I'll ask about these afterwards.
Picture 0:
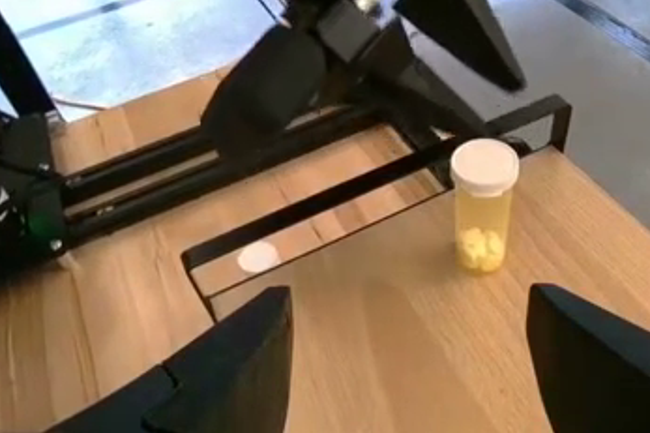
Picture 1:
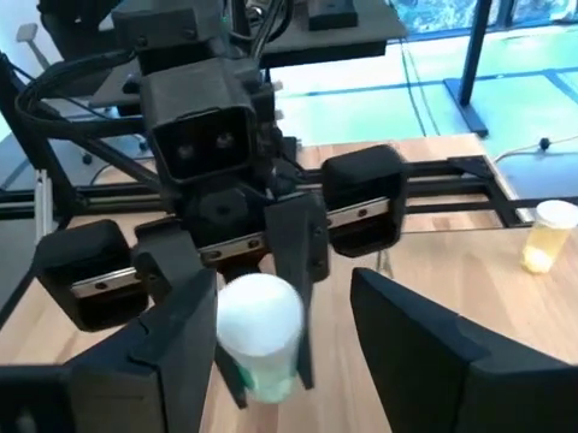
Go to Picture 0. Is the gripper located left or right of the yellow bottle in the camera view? Left
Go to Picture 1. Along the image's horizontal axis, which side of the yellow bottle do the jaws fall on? Left
